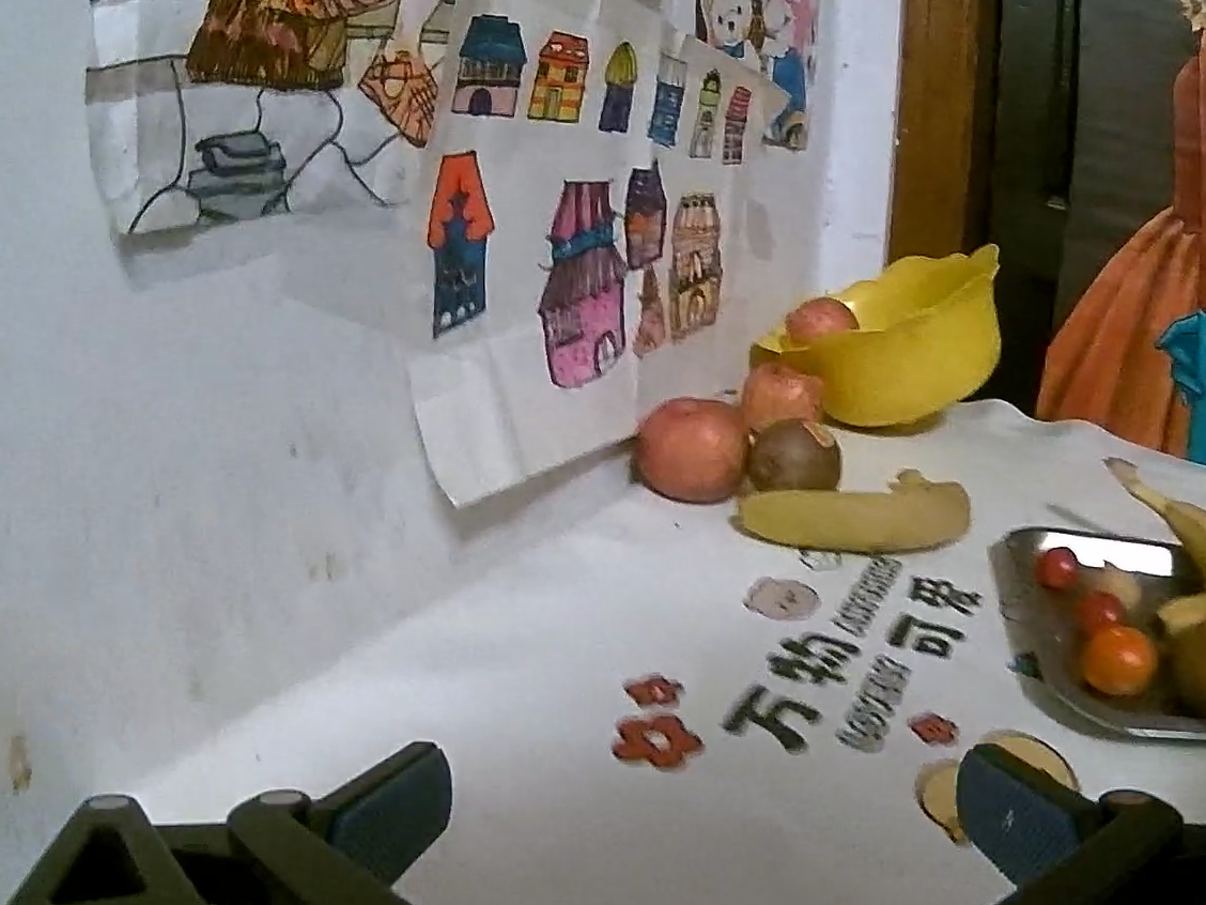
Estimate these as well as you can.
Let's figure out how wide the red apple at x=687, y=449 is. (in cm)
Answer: 6.5 centimeters
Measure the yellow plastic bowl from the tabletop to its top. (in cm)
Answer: 13.5 centimeters
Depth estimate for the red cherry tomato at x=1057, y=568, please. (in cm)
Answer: 39.6 centimeters
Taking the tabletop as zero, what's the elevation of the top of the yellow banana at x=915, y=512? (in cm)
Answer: 2.7 centimeters
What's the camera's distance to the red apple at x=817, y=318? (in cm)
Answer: 63.2 centimeters
